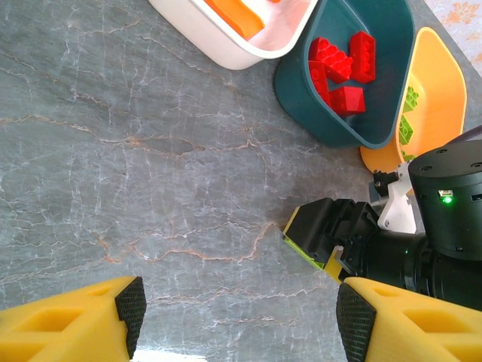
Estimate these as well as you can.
<question>do the fingertips overshoot the dark teal tub at column 337, row 19 when the gripper goes 30 centimeters forward?
[A] No [B] Yes</question>
<answer>A</answer>
<question>If I jog the gripper right, will it be heading away from the red lego at column 362, row 43?
[A] Yes [B] No</question>
<answer>B</answer>
<question>Would the fingertips overshoot the level of the red lego at column 362, row 43 were the gripper moved 18 centimeters forward along its axis?
[A] Yes [B] No</question>
<answer>B</answer>
